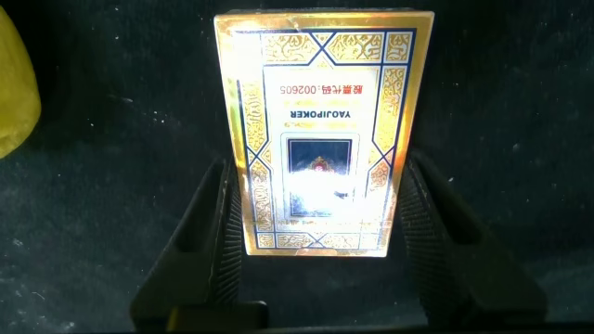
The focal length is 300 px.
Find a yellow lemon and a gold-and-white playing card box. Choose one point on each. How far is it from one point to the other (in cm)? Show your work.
Yellow lemon: at (14, 93), depth ~ 8.9 cm
Gold-and-white playing card box: at (319, 83), depth ~ 9.2 cm
Gap in the image plane ~ 9.2 cm
Depth gap = 9.2 - 8.9 = 0.3 cm
Total distance = sqrt(gap in the image plane**2 + depth gap**2) = sqrt(9.2**2 + 0.3**2) = 9.2 cm
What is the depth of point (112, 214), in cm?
13.8
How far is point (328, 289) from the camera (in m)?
0.156
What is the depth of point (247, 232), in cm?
12.8
